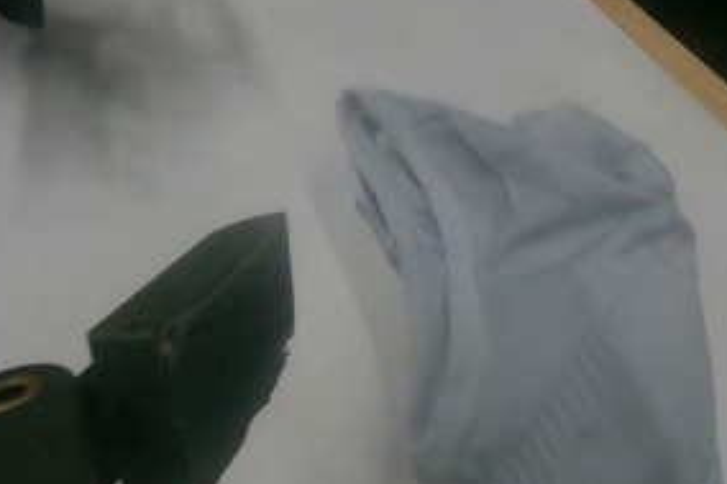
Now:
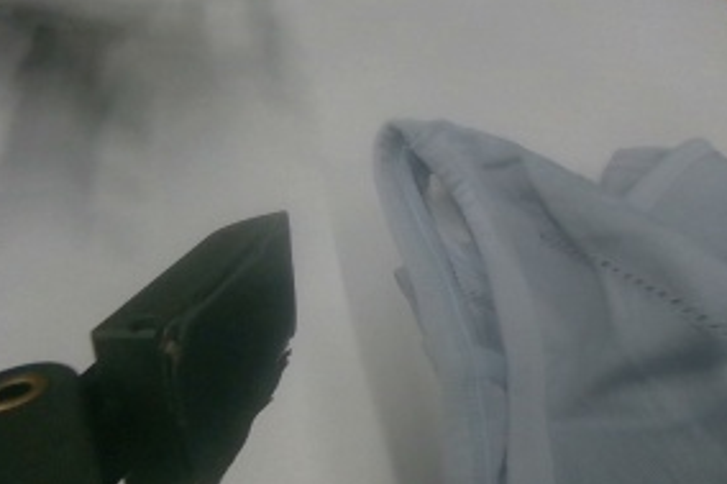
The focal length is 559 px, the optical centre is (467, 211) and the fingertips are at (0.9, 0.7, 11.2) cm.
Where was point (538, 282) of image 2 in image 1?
[463, 198]
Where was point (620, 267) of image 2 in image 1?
[516, 173]
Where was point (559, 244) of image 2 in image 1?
[474, 167]
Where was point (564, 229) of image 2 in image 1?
[477, 154]
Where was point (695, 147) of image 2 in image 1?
[567, 104]
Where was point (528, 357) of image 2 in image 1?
[459, 243]
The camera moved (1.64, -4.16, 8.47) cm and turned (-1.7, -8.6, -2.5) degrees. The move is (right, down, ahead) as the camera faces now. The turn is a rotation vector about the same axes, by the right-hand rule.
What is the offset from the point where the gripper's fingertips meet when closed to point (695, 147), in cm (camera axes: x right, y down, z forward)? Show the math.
Same point in image 1: (567, 104)
Lens distortion: small
With the camera's turn undone = (567, 104) rotated by (1.7, 8.6, 2.5) degrees = (663, 89)
Disparity in y = 89 - 147 = -58 px
Pixels from centre = 89 - 211 = -122 px
Depth = (focal length * move down - pixels from centre * move ahead) / disparity = (559 * (-4.16) - (-122) * 8.47) / (-58) = (-2325.44 - (-1033.34)) / (-58) = -1292.1 / (-58) = 22.3 cm
Right of the camera = (x - centre x) * depth / focal length = (695 - 467) * 22.3 / 559 = 9.1 cm
Down from the camera = (y - centre y) * depth / focal length = (147 - 211) * 22.3 / 559 = -2.6 cm
Offset = (right, down, depth) - fingertips = (9.1, -2.6, 22.3) - (0.9, 0.7, 11.2) = (8.2, -3.3, 11.1) cm
Between the fingers? no
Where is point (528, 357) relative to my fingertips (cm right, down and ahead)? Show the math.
Same point in image 1: (459, 243)
Lens distortion: small
With the camera's turn undone = (459, 243) rotated by (1.7, 8.6, 2.5) degrees = (542, 228)
Disparity in y = 228 - 357 = -129 px
Pixels from centre = 228 - 211 = 17 px
Depth = (focal length * move down - pixels from centre * move ahead) / disparity = (559 * (-4.16) - 17 * 8.47) / (-129) = (-2325.44 - 143.99) / (-129) = -2469.43 / (-129) = 19.1 cm
Right of the camera = (x - centre x) * depth / focal length = (528 - 467) * 19.1 / 559 = 2.1 cm
Down from the camera = (y - centre y) * depth / focal length = (357 - 211) * 19.1 / 559 = 5.0 cm
Offset = (right, down, depth) - fingertips = (2.1, 5.0, 19.1) - (0.9, 0.7, 11.2) = (1.2, 4.3, 7.9) cm
Between the fingers? no
